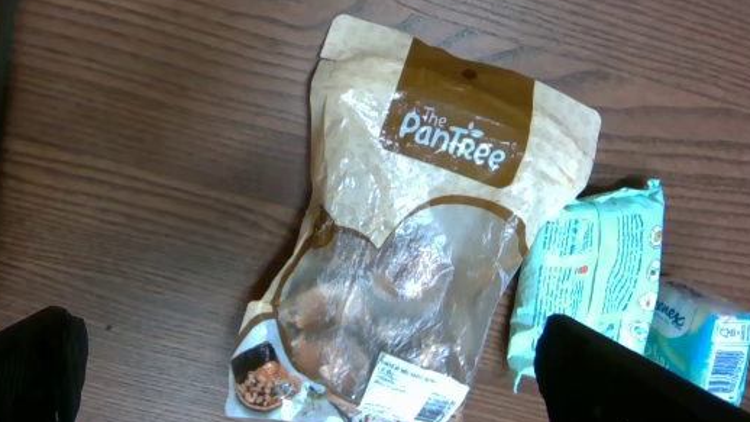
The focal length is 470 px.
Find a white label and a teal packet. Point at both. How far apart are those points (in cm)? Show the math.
White label: pixel (411, 395), depth ≈ 24.8 cm
Teal packet: pixel (591, 263), depth ≈ 25.4 cm
Gap across the image ≈ 12.1 cm
Depth gap = 25.4 − 24.8 = 0.6 cm
Total distance = √(gap across the image² + depth gap²) = √(12.1² + 0.6²) = 12.1 cm
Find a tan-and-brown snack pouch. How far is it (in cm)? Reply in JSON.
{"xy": [453, 148], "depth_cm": 23.3}
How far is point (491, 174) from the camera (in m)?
0.231
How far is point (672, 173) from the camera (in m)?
0.277
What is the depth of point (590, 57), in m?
0.264
